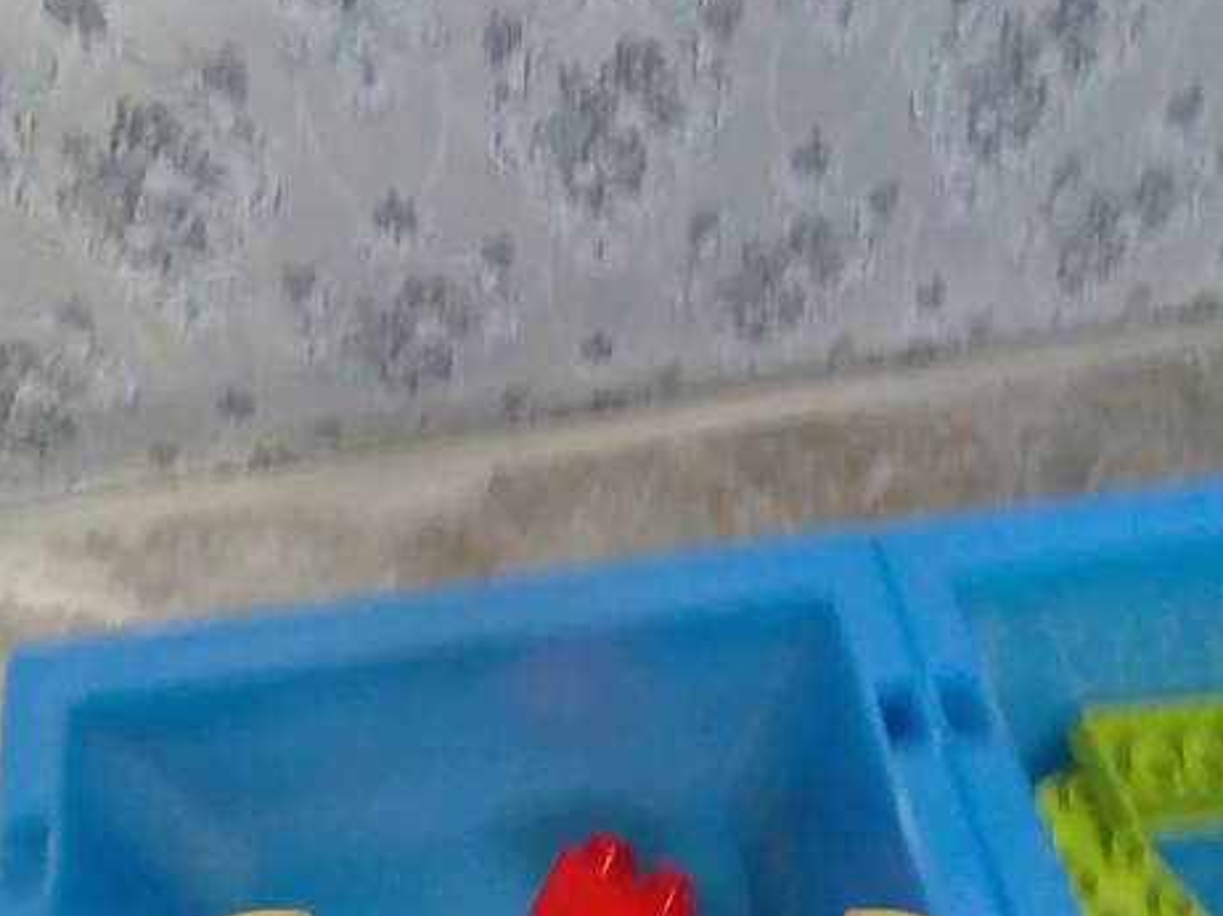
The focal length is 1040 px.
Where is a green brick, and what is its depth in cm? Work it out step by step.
Pixel: (1197, 763)
Edge pixels: (1200, 700), (1212, 829)
Apparent span = √((1212 − 1200)² + (829 − 700)²) = 130 px
Actual span ≈ 3.3 cm
Distance from the camera = focal length × actual span / apparent span = 1040 × 3.3 / 130 = 26.4 cm
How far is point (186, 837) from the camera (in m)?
0.214
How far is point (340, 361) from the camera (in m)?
0.313
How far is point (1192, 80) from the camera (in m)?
0.293
